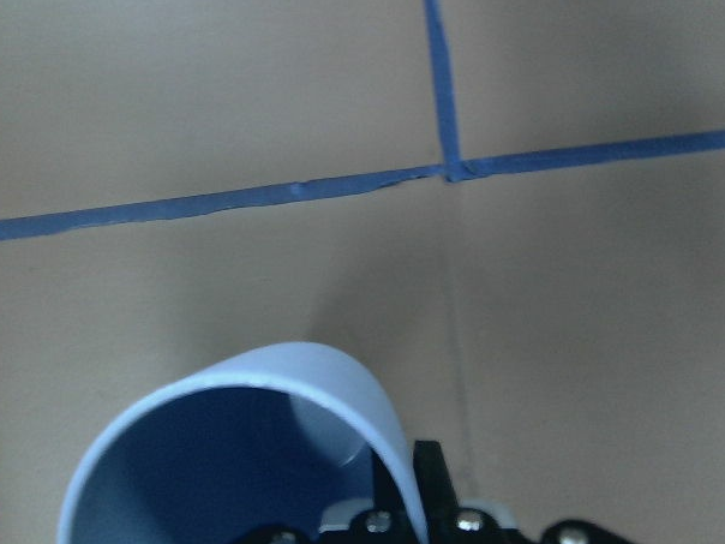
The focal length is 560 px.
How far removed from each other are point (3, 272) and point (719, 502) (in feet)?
1.200

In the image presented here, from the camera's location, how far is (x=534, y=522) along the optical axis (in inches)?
10.51

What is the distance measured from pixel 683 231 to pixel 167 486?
257 mm

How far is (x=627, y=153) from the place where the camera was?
0.901 feet

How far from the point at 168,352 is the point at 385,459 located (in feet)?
0.540

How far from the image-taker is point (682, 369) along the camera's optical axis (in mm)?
271

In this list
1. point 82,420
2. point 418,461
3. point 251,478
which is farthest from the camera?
point 82,420

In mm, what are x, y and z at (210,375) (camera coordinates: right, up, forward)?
(-43, -29, 158)

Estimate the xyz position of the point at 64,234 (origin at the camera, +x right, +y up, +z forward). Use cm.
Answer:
(-14.4, 1.8, 27.0)

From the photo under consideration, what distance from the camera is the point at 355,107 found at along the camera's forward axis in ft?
0.899

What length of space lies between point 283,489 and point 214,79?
193 millimetres

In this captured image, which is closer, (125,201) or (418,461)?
(418,461)

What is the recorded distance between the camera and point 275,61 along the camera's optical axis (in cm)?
27.5

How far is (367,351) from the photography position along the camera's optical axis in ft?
0.884

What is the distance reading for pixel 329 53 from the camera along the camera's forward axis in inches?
10.83

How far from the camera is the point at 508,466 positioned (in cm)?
26.8

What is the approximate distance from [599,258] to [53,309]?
267 mm

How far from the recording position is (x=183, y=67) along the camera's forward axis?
0.274 metres

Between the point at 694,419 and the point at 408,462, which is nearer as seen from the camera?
the point at 408,462

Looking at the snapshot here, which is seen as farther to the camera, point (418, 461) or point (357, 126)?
point (357, 126)

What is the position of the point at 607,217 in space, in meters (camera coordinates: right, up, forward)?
(0.122, 0.027, 0.273)

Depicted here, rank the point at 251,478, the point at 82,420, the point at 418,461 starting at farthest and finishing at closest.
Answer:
the point at 82,420 > the point at 251,478 > the point at 418,461

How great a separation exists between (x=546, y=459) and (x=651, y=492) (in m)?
0.054
